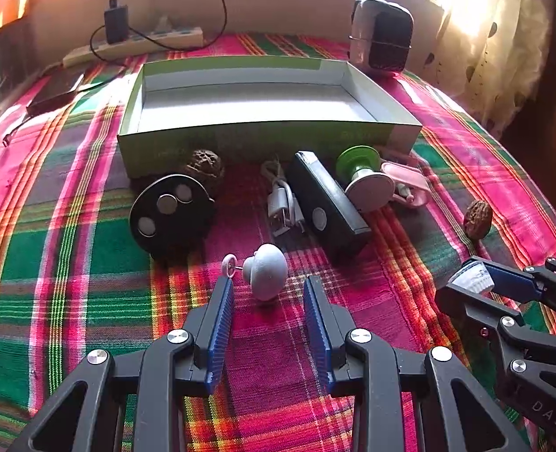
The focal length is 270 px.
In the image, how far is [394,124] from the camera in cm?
19.3

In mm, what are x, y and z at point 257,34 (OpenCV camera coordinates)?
(-39, -402, 471)

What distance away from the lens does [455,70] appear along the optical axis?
0.575 meters

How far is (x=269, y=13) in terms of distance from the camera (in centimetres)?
45.1

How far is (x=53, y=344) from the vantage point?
92 mm

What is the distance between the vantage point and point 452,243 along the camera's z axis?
0.172m

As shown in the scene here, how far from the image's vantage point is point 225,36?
0.441 m

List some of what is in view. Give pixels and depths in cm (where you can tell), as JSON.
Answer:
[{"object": "curtain", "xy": [506, 24]}, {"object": "grey knob", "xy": [266, 276], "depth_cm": 11.5}]

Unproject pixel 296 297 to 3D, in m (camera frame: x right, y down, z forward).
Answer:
(0.009, 0.036, 0.133)

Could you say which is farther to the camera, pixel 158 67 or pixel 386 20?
pixel 386 20

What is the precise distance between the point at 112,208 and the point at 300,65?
0.826ft

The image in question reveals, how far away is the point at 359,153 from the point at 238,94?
15.5 cm

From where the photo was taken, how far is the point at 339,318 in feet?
0.295

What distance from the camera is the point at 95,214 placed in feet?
0.472

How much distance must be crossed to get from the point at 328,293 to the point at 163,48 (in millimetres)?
444

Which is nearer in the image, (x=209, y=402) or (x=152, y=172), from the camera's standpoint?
(x=209, y=402)

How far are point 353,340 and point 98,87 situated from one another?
37.1 centimetres

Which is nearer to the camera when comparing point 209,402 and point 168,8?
point 209,402
